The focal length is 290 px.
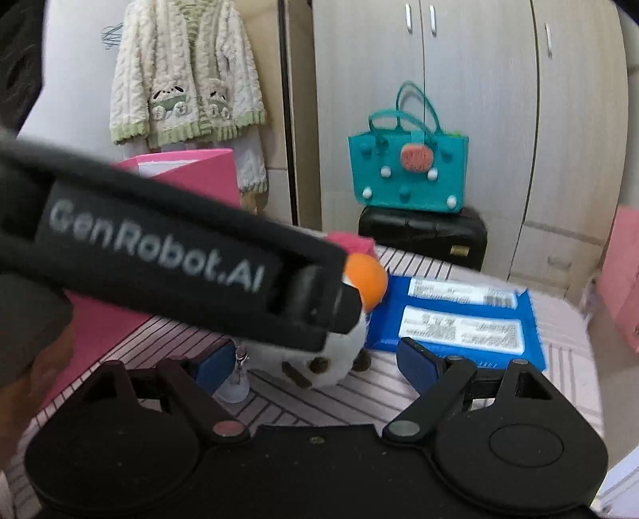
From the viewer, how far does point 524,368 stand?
76 millimetres

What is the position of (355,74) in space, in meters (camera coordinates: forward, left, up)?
(0.775, -0.128, 0.635)

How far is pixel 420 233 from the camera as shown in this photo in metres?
0.724

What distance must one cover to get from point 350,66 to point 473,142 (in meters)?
0.448

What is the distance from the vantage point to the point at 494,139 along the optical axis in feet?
2.281

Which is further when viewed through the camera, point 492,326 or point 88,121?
point 88,121

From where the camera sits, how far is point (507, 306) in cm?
19.6

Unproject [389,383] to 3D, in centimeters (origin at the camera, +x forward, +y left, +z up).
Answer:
(17.2, -4.6, -6.6)

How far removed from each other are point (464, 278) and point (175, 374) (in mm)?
264

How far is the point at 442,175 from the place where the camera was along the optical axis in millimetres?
676

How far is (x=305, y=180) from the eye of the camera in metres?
1.239

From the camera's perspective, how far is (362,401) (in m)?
0.162

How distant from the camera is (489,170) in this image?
750mm

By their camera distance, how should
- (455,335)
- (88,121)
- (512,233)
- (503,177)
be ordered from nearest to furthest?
(455,335), (503,177), (512,233), (88,121)

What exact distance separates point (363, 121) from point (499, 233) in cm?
57.0

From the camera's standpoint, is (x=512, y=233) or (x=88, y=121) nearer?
(x=512, y=233)

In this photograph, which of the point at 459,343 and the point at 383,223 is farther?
the point at 383,223

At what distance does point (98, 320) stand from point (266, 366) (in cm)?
14.3

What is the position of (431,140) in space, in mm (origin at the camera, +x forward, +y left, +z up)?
(623, -280, 326)

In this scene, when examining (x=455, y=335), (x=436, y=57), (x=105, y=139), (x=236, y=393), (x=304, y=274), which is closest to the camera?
(x=304, y=274)

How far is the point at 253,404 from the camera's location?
16.2 centimetres

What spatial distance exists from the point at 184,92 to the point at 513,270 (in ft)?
4.128

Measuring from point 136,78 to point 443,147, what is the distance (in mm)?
915
